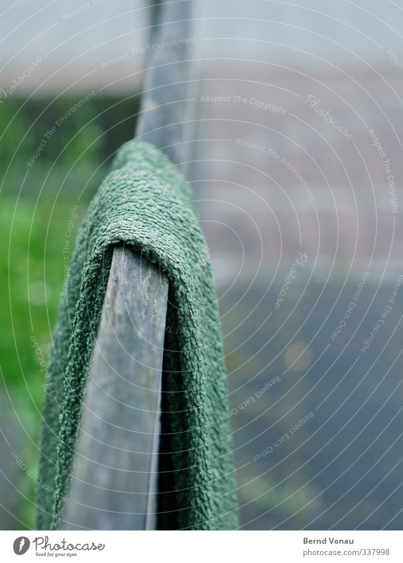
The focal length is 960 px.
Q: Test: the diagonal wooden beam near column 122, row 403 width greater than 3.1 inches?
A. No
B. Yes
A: A
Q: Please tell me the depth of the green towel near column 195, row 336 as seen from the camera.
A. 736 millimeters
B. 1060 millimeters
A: A
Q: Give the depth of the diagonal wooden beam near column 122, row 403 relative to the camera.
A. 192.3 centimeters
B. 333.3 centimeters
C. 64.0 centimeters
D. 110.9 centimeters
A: C
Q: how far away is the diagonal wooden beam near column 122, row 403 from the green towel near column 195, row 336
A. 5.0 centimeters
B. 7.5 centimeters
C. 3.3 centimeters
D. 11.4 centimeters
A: D
